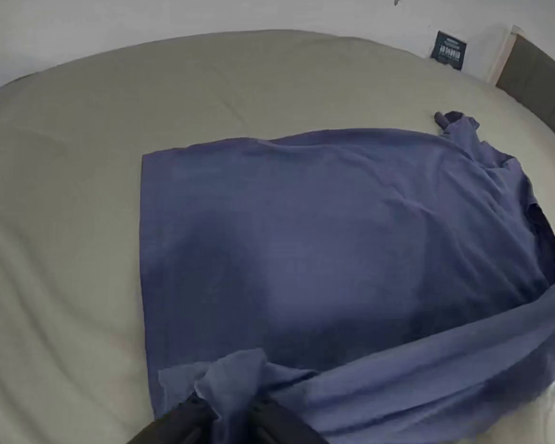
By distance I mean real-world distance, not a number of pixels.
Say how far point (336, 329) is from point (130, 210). Around 216 millimeters.
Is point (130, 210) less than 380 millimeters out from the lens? Yep.
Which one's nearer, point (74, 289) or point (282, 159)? Point (74, 289).
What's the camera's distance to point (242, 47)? Around 563 millimeters.
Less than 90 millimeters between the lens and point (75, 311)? Nope.
